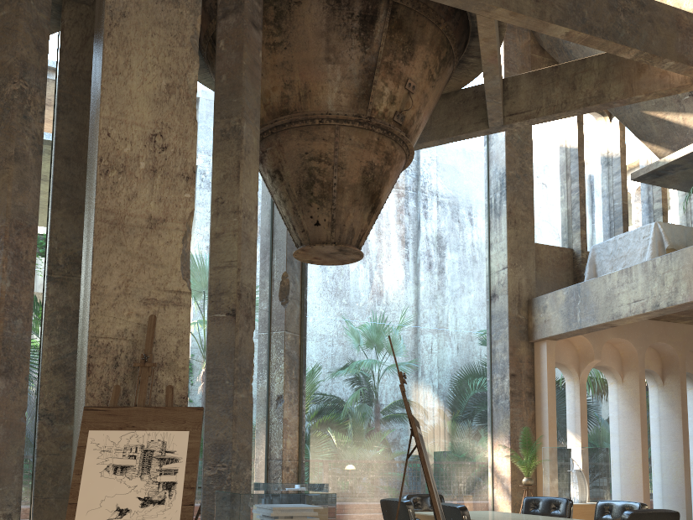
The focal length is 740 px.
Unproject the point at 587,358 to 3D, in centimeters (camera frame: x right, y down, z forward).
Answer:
(410, 166, 1242)

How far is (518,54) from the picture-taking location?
13580 millimetres

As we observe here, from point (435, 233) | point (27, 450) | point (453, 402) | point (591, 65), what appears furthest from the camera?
point (435, 233)

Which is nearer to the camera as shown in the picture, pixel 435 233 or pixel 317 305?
pixel 317 305

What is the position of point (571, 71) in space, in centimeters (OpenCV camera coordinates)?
(284, -234, 982)

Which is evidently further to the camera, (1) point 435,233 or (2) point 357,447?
(1) point 435,233

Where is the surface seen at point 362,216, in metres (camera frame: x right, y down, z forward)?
(0.17, -0.47, 8.49)

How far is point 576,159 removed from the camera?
44.2 ft

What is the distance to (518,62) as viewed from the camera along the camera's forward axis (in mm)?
13529

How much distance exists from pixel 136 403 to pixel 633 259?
28.8 ft

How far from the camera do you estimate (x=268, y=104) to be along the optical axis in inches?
328

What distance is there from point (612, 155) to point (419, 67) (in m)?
6.93

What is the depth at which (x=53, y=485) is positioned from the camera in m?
7.63

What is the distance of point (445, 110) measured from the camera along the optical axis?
10576 mm

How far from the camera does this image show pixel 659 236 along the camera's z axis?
35.6 feet

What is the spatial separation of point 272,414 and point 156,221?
6.21m

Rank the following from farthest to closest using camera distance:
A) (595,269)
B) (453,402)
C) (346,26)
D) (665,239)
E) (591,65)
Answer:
(453,402)
(595,269)
(665,239)
(591,65)
(346,26)

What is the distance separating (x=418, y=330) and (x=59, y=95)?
154 feet

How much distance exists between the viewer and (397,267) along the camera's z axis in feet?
182

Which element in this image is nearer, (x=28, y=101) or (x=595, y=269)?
(x=28, y=101)

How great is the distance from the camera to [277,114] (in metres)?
8.30

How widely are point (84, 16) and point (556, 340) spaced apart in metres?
8.20

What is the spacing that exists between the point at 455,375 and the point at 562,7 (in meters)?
47.4
